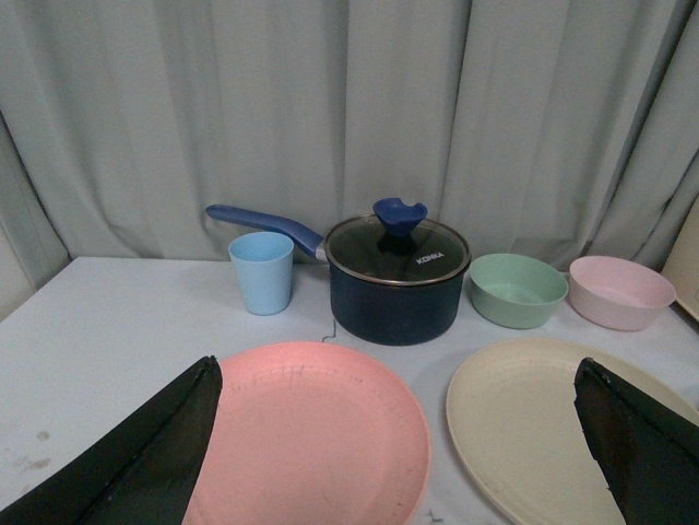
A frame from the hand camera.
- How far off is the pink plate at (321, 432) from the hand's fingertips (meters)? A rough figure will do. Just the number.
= 0.32
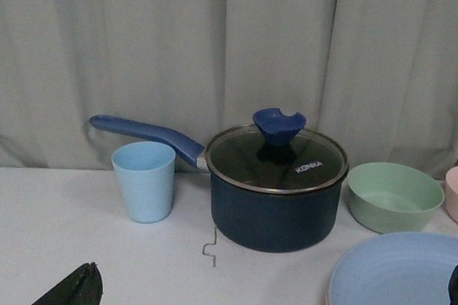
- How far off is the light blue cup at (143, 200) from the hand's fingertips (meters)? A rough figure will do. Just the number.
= 0.43
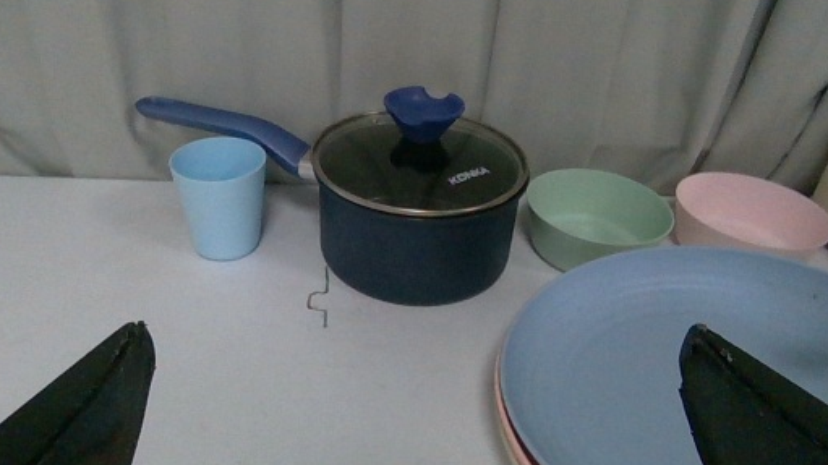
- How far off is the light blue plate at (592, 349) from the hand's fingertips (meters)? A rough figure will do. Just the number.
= 0.39
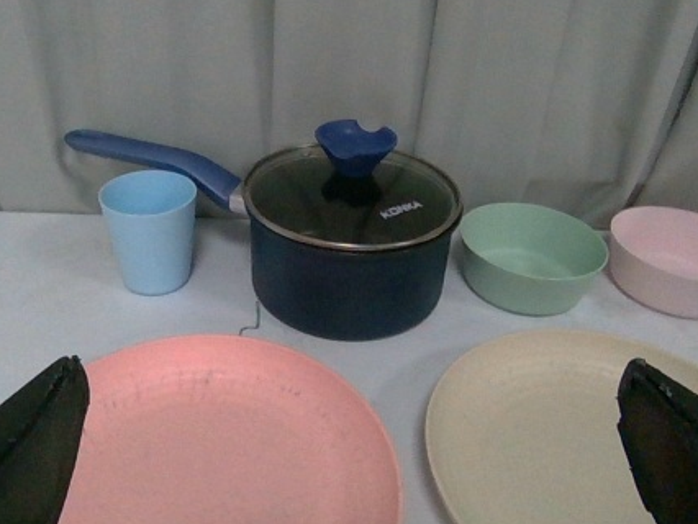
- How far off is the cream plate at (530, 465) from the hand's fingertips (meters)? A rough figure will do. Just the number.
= 0.35
